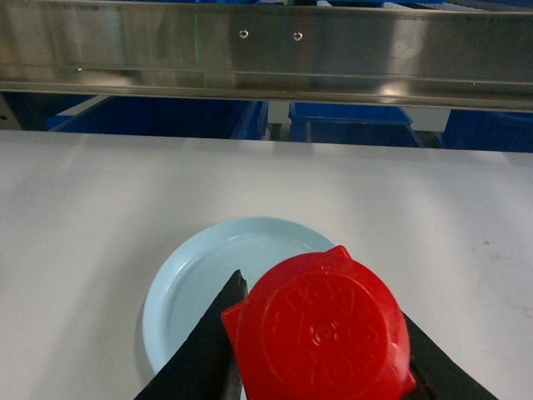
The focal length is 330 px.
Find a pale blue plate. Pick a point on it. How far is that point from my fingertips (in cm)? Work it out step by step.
Where the fingertips would meet: at (301, 282), depth ~ 10.1 cm
Pale blue plate: at (248, 245), depth ~ 32.9 cm
Forward = object depth - fingertip depth = 32.9 - 10.1 = 22.8 cm
Right of the fingertips ~ -3.2 cm
Down from the fingertips ~ 1.5 cm
Straight-line distance = sqrt(forward**2 + right**2 + down**2) = sqrt(22.8**2 + (-3.2)**2 + 1.5**2) = 23.1 cm
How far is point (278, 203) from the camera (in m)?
0.386
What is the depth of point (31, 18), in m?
0.345
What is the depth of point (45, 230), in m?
0.351
